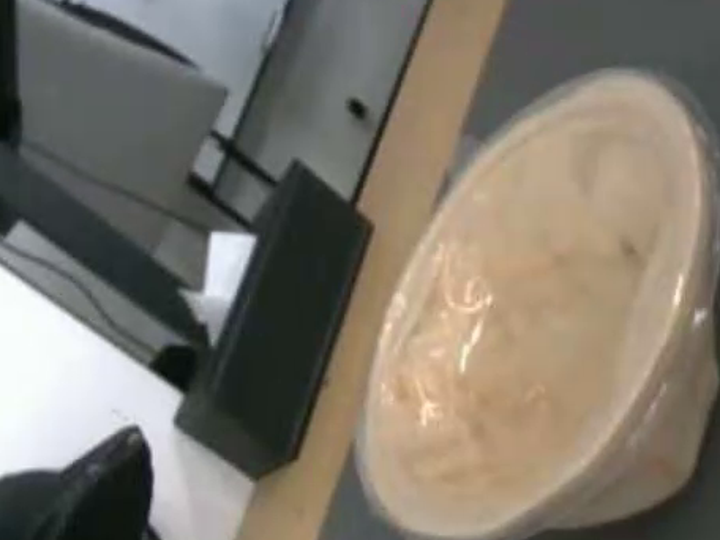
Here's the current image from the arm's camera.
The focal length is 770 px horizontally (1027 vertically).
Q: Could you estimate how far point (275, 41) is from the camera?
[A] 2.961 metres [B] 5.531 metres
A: A
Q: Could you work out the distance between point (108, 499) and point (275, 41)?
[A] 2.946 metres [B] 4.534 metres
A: A
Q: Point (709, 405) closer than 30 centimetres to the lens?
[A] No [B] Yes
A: B
